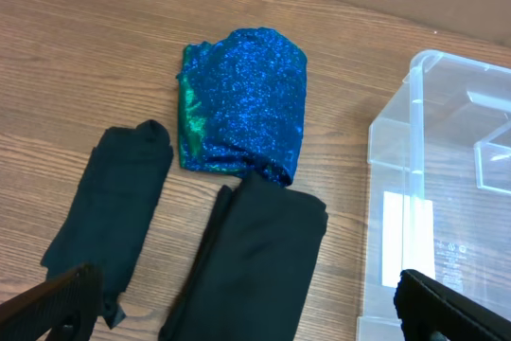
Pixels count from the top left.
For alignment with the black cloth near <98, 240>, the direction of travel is left.
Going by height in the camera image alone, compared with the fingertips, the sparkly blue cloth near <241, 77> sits higher.
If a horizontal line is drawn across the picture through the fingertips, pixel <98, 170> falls above it.
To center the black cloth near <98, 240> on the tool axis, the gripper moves 16.6 centimeters left and 14.7 centimeters down.
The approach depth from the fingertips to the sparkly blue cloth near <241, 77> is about 31.8 centimeters.
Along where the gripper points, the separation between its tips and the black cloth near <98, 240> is 20.2 centimeters.
